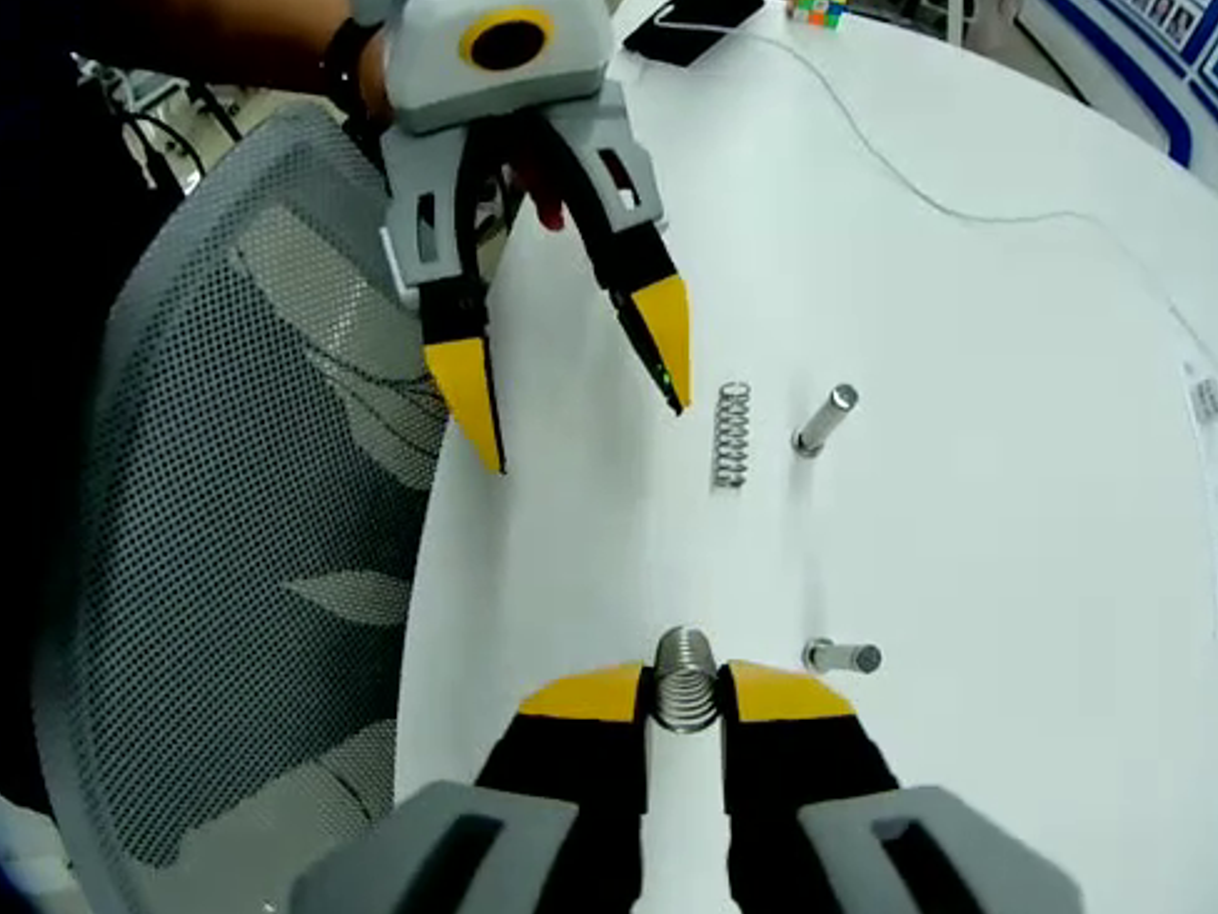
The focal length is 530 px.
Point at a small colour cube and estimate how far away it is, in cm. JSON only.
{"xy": [814, 1], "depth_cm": 44.8}
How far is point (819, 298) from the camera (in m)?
0.305
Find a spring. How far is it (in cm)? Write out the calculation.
Pixel: (732, 425)
Opposite edges: (729, 485), (733, 383)
Apparent size = √((733 - 729)² + (485 - 383)²) = 102 px
Real size ≈ 5.3 cm
Depth = focal length × real size / apparent size = 530 × 5.3 / 102 = 27.5 cm
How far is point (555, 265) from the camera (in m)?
0.300
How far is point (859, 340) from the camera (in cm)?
29.6
